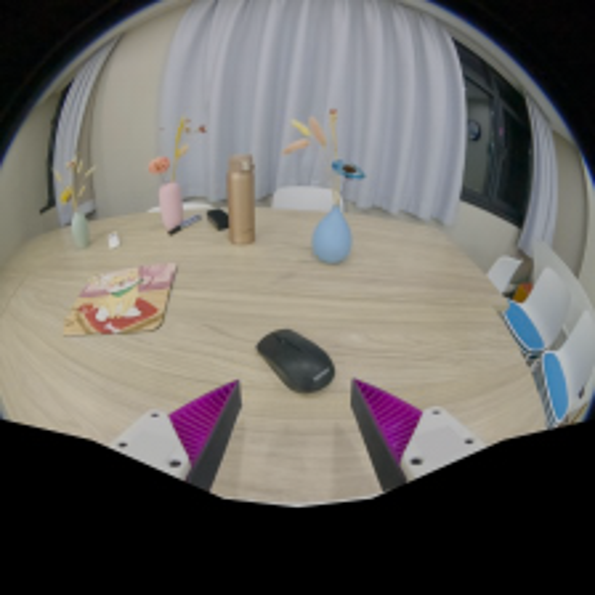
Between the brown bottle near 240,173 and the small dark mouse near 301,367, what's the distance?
About 41.0 cm

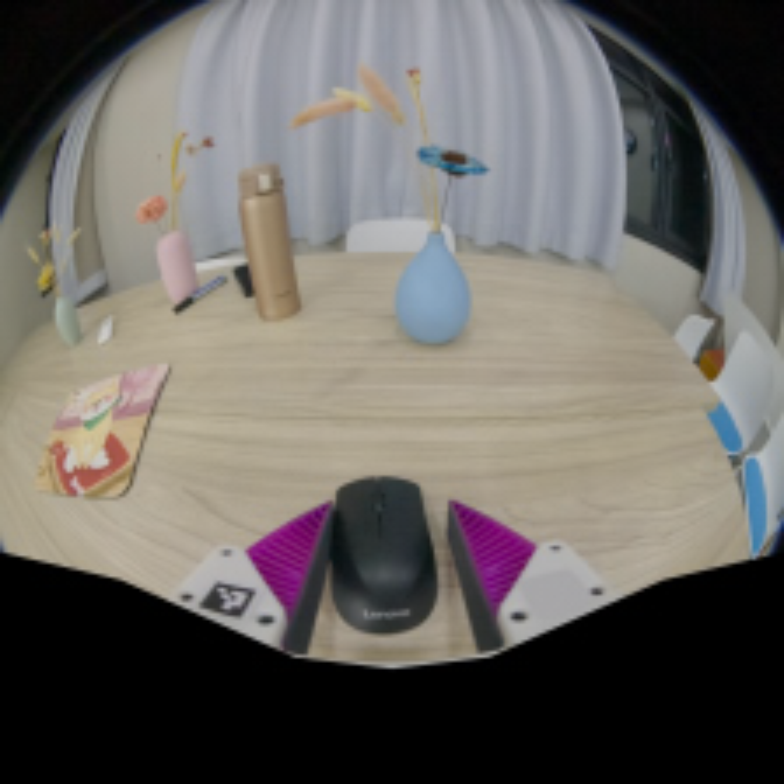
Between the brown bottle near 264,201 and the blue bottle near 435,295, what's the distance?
About 23.6 cm

